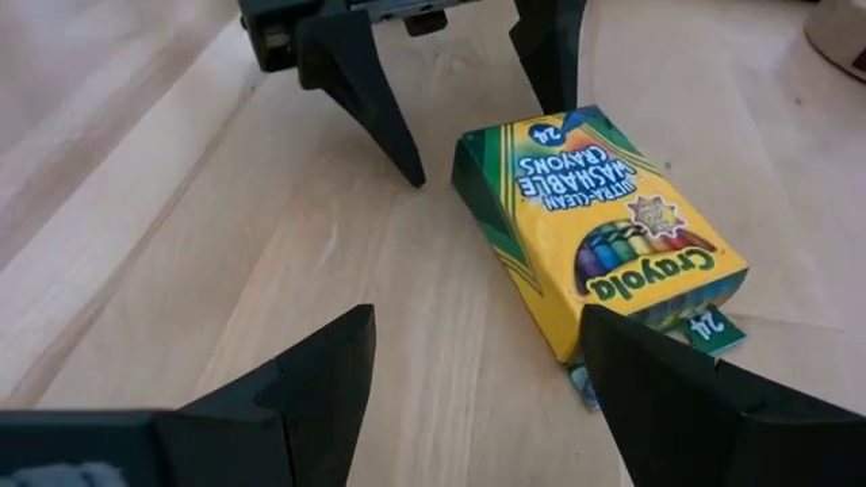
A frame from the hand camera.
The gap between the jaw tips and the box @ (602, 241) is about 69 millimetres.
